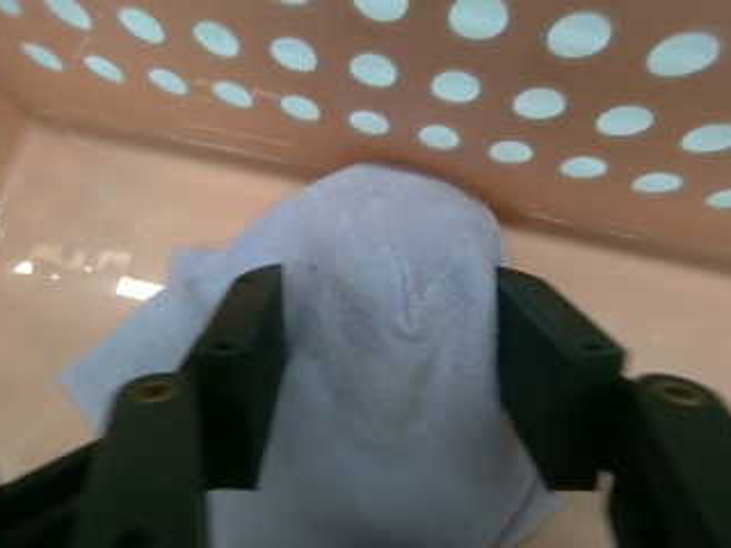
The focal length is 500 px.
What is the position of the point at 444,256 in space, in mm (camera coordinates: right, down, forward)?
(13, -3, 86)

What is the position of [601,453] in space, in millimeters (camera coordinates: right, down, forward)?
(32, 25, 70)

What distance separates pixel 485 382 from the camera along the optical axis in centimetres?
8.3

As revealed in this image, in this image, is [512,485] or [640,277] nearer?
[512,485]

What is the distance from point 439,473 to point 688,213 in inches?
3.04

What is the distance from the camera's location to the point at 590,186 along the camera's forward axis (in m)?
0.107

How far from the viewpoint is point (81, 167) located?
12.1 centimetres

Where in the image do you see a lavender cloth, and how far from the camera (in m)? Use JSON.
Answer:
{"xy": [398, 284], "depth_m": 0.083}

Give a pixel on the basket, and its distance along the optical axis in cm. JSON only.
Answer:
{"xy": [549, 69], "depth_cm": 8.0}

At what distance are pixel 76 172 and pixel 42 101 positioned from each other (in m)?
0.020

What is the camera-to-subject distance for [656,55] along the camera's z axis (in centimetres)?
7.4

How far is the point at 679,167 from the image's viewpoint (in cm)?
9.5

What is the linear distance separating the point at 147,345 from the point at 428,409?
0.050 meters

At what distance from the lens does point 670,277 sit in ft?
0.387

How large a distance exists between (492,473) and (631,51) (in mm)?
68

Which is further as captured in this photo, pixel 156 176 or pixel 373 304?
pixel 156 176

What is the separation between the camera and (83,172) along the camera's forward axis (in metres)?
0.121

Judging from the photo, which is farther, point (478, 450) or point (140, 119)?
point (140, 119)

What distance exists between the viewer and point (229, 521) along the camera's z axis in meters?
0.080
